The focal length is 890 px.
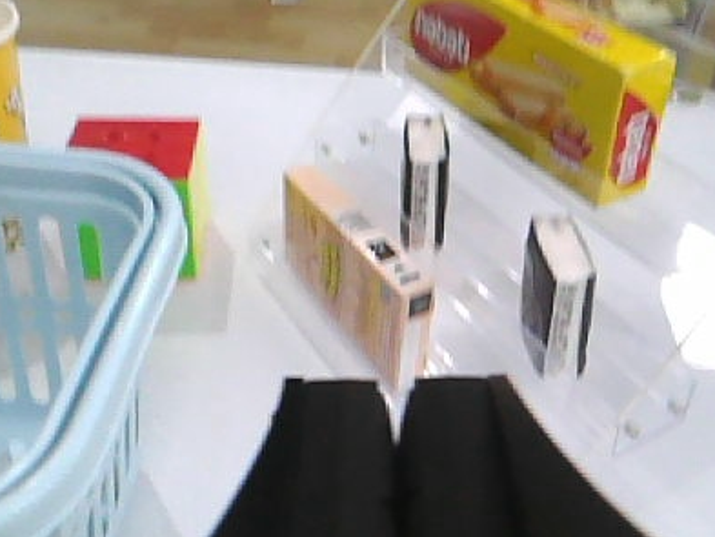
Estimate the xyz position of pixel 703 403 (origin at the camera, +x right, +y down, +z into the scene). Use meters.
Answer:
(0.225, 0.087, 0.589)

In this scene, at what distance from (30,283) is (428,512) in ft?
1.413

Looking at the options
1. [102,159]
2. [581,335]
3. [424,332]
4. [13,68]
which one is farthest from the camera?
[13,68]

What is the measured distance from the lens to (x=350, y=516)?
88 millimetres

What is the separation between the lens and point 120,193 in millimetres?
431

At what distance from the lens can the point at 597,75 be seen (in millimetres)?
452

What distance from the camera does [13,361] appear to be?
50.6cm

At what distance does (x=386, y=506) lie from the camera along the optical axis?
0.092 meters

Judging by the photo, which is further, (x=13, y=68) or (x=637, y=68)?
(x=13, y=68)

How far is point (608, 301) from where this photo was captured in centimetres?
55.3

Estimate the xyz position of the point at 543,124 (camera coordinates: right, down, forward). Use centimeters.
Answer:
(10.5, -8.2, 50.2)

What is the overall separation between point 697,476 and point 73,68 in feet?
2.267

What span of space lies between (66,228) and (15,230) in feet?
0.103

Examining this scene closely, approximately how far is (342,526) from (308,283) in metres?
0.561

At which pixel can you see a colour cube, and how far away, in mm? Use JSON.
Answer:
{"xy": [146, 139], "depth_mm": 641}

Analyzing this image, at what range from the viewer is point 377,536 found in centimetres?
8.6

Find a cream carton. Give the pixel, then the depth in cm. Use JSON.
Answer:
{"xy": [353, 268], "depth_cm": 56.8}

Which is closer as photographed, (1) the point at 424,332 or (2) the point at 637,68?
(2) the point at 637,68

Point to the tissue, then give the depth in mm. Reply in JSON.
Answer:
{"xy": [553, 299], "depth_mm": 448}

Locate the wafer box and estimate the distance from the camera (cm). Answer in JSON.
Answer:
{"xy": [541, 68], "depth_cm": 48.8}

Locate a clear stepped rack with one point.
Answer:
(714, 206)

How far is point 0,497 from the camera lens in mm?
286
